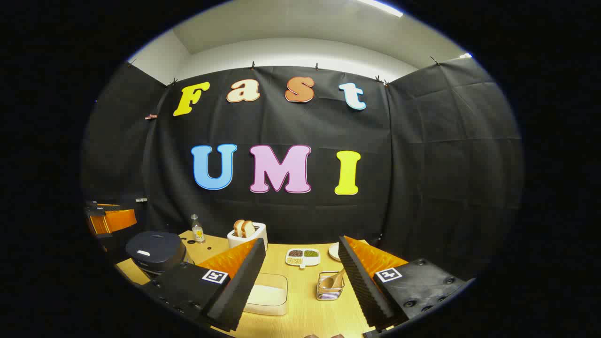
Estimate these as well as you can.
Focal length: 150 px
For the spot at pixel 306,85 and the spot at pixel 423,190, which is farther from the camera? The spot at pixel 306,85
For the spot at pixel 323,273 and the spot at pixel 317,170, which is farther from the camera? The spot at pixel 317,170
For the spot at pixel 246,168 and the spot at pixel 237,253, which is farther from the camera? The spot at pixel 246,168
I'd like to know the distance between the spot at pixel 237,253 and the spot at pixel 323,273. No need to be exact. 17in
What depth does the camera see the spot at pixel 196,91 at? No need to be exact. 29in
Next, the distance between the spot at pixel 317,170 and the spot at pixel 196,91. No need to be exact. 43in
